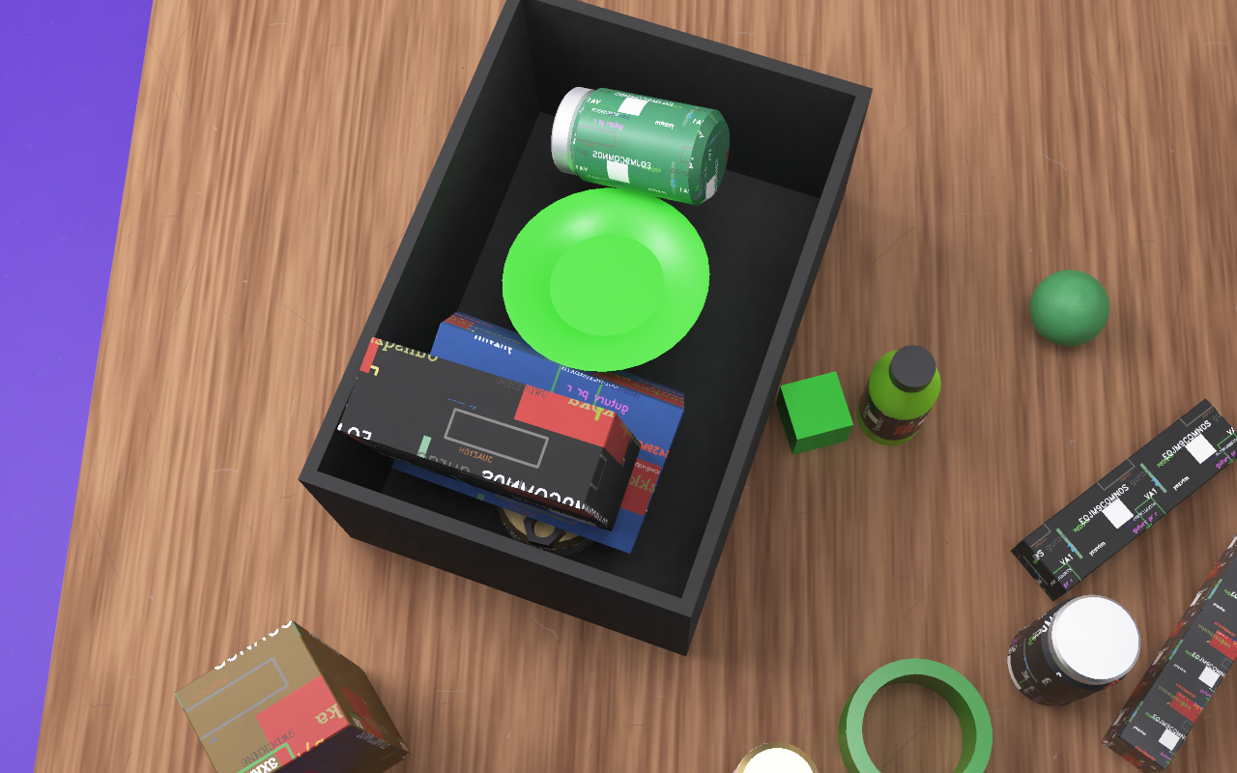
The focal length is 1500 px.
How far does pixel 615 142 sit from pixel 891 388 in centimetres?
25.2

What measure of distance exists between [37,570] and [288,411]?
2.637 ft

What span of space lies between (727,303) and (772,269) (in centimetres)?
4.5

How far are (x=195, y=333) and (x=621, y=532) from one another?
0.388 m

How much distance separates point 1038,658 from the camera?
0.975 metres

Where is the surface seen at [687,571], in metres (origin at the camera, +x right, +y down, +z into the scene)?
(0.050, 0.134, 1.086)

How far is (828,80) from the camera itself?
40.09 inches

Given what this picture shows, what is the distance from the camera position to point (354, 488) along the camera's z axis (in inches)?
36.95

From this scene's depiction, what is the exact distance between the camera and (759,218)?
3.839 feet

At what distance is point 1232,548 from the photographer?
1062 millimetres

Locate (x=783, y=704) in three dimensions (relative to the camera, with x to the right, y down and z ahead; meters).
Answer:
(0.116, 0.224, 1.057)

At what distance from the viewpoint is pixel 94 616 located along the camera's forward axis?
3.575ft

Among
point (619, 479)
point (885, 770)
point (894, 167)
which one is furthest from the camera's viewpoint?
point (894, 167)

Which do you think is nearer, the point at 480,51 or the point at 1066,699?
the point at 1066,699

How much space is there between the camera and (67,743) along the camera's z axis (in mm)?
1062

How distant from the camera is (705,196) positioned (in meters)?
1.010

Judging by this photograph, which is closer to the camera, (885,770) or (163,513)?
(885,770)
